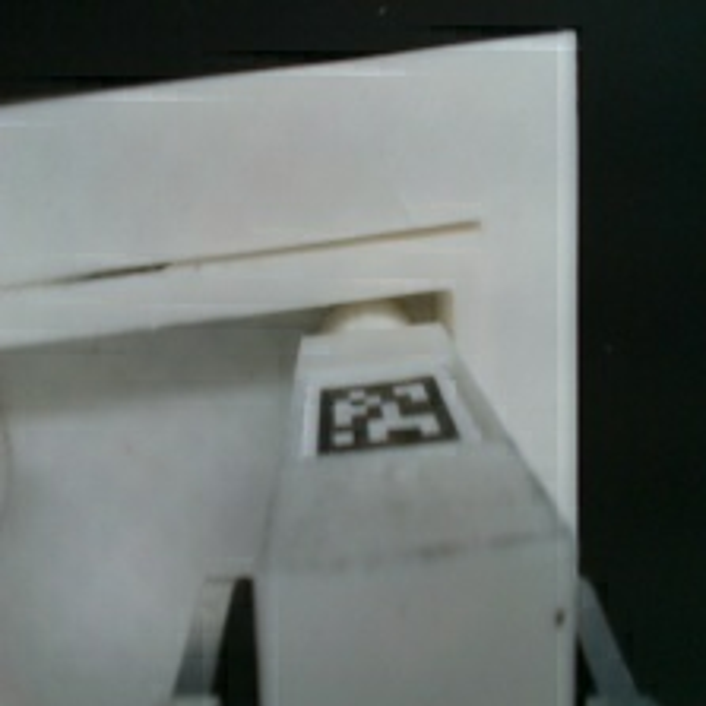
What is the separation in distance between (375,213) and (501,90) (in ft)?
0.099

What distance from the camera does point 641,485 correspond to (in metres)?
0.145

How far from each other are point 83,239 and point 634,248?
137mm

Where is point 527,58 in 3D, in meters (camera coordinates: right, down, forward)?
(0.036, -0.035, 0.104)

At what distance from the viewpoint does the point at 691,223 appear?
0.135 m

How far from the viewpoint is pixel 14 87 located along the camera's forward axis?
5.14 inches

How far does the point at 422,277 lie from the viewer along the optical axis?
109mm

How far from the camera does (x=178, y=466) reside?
0.463 ft

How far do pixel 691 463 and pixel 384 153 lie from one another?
0.107 m

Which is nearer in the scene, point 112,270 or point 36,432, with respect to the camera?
point 112,270

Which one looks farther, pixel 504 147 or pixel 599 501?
pixel 599 501

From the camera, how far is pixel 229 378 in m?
0.138

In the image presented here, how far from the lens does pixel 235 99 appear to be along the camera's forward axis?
0.104 m

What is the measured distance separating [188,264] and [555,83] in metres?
0.081

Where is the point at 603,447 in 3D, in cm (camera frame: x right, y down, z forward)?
(7.2, 1.5, 14.3)

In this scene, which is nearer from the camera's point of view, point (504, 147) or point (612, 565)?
point (504, 147)

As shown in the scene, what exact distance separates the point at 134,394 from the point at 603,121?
0.436ft

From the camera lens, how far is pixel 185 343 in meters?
0.137

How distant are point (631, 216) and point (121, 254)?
128 millimetres

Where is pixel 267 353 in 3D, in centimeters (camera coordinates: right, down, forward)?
(-2.3, 0.0, 13.7)

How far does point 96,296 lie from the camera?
10.9 centimetres
